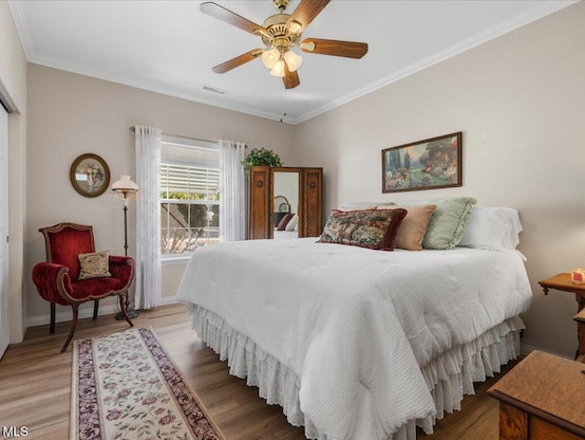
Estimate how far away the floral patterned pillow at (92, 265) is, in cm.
299.6
